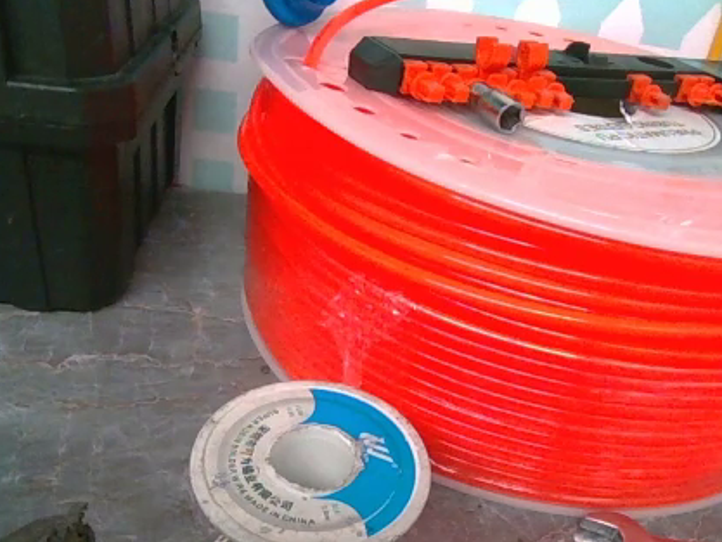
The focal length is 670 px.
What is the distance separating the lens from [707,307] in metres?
0.21

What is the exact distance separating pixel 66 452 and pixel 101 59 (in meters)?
0.15

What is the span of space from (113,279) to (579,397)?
217 millimetres

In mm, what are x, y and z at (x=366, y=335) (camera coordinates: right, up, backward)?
(2, -23, -243)

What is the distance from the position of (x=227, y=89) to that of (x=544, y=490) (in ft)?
1.10

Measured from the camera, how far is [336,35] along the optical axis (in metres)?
0.32

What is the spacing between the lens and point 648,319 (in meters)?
0.21

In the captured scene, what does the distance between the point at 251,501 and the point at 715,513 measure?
0.20 m

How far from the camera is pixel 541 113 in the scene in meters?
0.28

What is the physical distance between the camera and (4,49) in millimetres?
247

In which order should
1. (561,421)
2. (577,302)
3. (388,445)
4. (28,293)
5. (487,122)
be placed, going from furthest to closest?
1. (28,293)
2. (487,122)
3. (561,421)
4. (577,302)
5. (388,445)

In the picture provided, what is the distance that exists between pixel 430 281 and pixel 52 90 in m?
0.15

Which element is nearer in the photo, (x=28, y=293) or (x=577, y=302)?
(x=577, y=302)

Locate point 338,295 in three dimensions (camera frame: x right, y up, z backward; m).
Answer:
(-0.008, -0.009, -0.247)

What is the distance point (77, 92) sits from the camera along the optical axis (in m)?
0.26

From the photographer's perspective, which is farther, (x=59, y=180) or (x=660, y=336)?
(x=59, y=180)

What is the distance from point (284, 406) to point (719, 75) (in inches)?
11.26

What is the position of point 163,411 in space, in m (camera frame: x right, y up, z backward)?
(-0.080, -0.057, -0.274)

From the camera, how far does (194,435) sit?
0.868ft

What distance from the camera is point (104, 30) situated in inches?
10.37

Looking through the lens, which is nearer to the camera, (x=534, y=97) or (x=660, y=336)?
(x=660, y=336)

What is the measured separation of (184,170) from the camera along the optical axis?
47.7 cm

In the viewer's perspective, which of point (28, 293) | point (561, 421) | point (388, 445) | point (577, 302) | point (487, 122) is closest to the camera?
point (388, 445)
